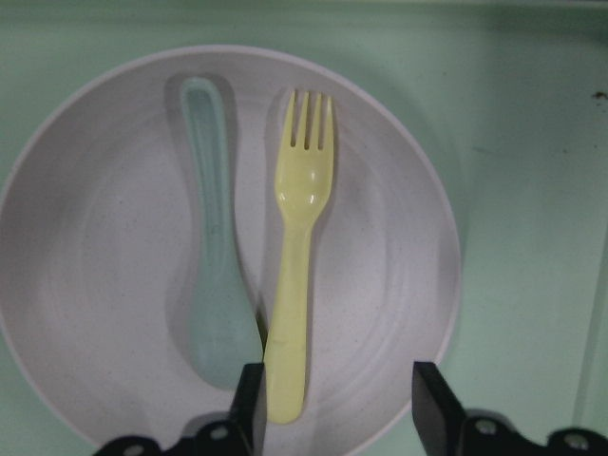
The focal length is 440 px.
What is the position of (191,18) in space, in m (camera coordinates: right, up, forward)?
(-0.048, 0.090, 0.187)

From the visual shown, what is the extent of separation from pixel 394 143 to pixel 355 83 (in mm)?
35

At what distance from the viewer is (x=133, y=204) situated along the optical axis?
0.201 metres

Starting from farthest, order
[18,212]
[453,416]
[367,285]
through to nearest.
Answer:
[367,285]
[18,212]
[453,416]

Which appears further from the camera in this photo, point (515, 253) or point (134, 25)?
point (515, 253)

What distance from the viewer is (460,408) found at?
0.121m

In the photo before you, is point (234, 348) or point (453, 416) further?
point (234, 348)

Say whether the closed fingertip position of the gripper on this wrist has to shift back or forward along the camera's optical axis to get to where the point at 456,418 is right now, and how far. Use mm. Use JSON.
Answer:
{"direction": "back", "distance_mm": 45}

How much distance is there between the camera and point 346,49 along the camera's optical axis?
0.633 ft

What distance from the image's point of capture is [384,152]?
193 mm

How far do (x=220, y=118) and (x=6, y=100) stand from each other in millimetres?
94

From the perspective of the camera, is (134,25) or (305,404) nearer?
(134,25)

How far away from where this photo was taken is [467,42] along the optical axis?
195 mm

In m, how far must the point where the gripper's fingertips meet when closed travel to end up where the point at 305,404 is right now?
0.077

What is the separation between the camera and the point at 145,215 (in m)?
0.203

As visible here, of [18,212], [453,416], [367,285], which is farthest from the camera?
[367,285]

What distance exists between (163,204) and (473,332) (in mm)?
166

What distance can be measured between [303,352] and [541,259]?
0.127 meters

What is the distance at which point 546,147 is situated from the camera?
208mm

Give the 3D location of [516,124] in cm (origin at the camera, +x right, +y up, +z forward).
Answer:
(9.8, 4.9, 20.5)

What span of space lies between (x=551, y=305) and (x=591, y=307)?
2.2 cm

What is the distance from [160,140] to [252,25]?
6.4 cm

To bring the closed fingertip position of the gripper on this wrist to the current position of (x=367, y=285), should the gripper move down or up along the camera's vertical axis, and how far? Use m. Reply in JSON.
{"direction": "up", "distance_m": 0.030}

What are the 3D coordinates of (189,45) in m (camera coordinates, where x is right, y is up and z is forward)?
(-0.050, 0.079, 0.189)

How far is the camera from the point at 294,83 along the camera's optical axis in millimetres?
183

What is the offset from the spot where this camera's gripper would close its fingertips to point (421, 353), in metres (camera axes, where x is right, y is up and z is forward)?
(0.043, -0.001, 0.048)

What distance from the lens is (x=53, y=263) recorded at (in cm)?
20.0
